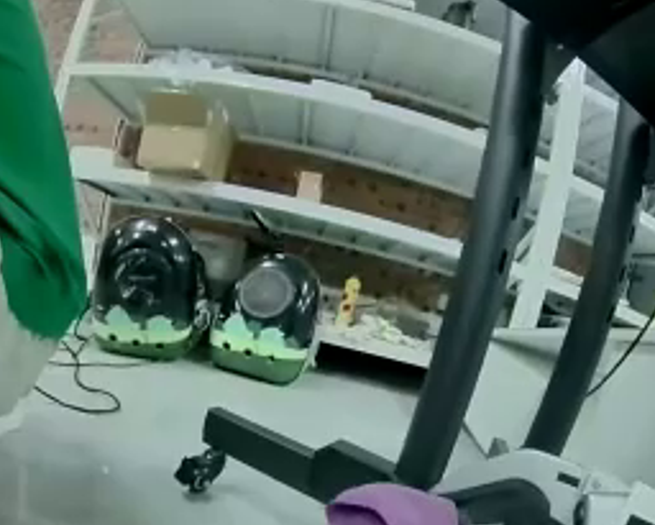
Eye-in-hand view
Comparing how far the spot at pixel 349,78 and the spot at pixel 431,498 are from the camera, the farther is the spot at pixel 349,78.
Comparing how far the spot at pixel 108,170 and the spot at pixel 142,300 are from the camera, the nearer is the spot at pixel 142,300.
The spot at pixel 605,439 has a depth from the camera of 59.1 cm.
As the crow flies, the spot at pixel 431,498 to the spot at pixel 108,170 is 154.8 cm.
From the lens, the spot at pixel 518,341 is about 103.1 cm away.
